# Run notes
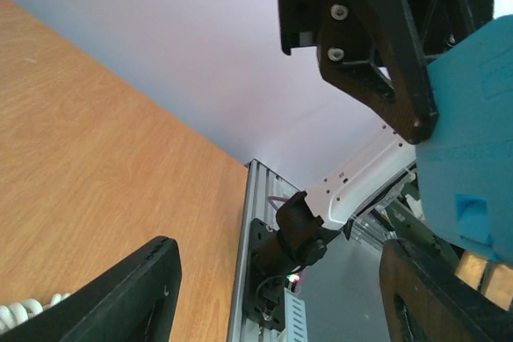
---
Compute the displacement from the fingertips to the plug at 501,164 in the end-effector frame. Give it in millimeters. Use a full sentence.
In gripper coordinates, the offset from the fingertips to the plug at 501,164 is 47 millimetres to the right, 35 millimetres up and 8 millimetres back.
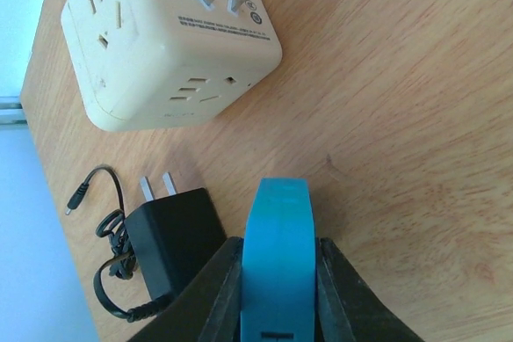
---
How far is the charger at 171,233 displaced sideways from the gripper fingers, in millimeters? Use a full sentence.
Relative to the jaws, the side-to-side position of the charger at 171,233 is 48 millimetres to the left.
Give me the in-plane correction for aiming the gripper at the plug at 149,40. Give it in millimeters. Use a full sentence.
Aligning the claw with the plug at 149,40 in the gripper's frame takes 37 millimetres to the left and 54 millimetres up.
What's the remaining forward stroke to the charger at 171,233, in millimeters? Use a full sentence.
Ignoring sideways offset, the charger at 171,233 is ahead of the fingertips along the approach axis by 44 millimetres.
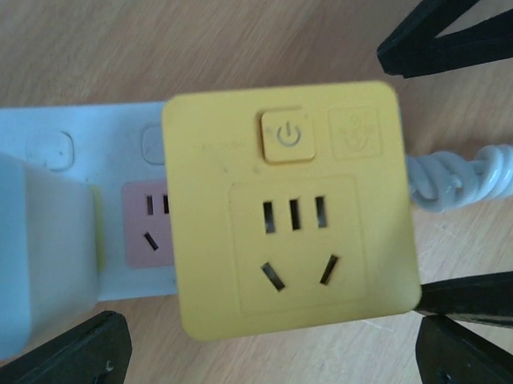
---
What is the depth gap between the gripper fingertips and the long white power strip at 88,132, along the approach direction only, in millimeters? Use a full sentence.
Projected onto the approach axis, the distance from the fingertips to the long white power strip at 88,132 comes to 61 millimetres.
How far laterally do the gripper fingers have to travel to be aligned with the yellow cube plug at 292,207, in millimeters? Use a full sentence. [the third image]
The sideways correction needed to align the end effector with the yellow cube plug at 292,207 is 4 millimetres to the right.
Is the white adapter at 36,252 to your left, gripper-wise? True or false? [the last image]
true
